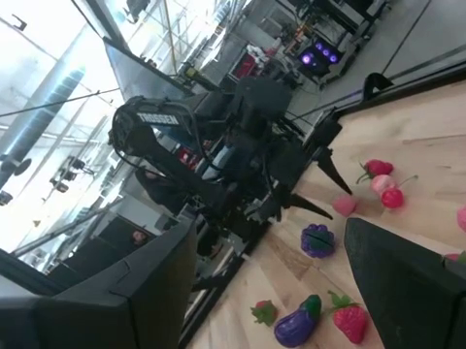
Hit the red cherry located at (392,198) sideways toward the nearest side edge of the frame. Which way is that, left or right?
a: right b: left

a

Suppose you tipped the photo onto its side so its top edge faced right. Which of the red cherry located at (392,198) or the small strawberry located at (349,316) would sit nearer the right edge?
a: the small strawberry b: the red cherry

b

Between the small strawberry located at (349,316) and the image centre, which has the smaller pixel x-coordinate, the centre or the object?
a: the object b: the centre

b

